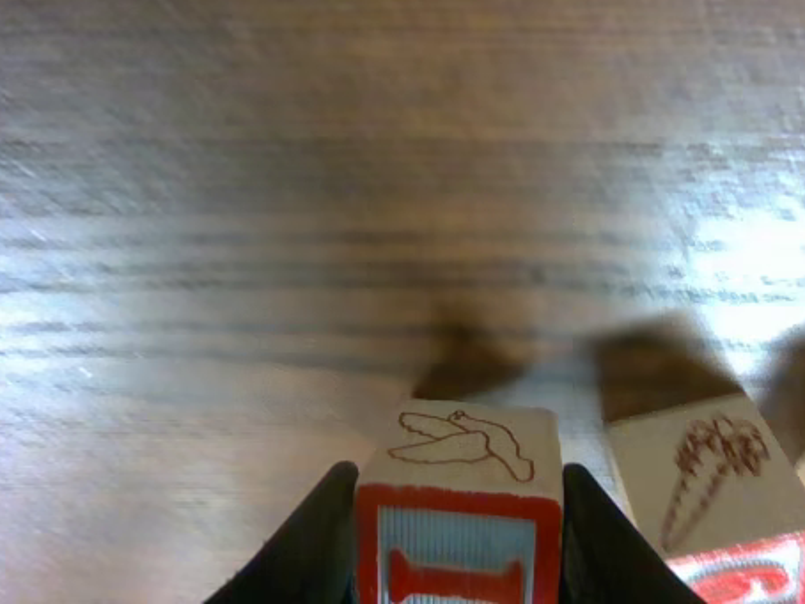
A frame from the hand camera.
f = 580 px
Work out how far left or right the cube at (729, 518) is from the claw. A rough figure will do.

right: 5cm

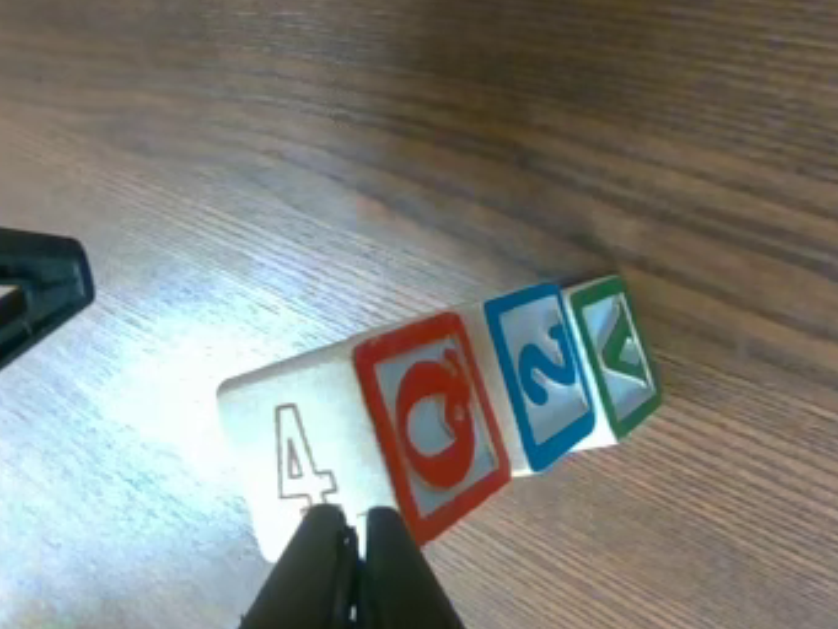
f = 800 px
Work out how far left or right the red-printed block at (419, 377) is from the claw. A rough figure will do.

right: 1cm

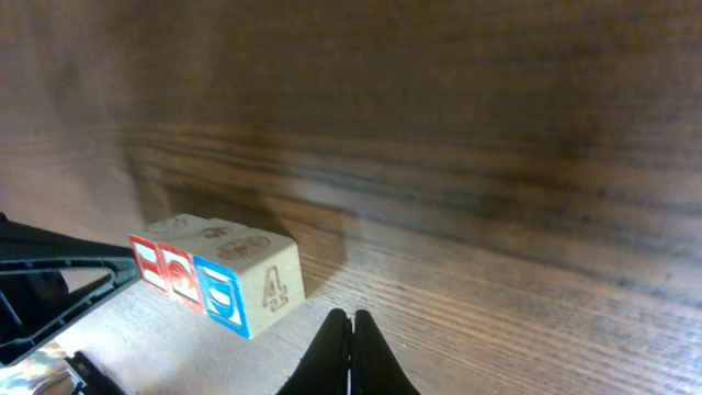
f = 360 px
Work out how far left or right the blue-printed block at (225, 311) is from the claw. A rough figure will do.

left: 5cm

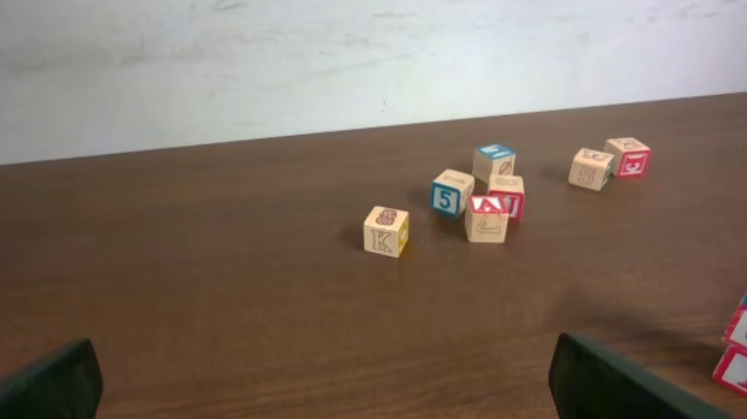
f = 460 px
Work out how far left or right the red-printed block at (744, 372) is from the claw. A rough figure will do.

right: 23cm

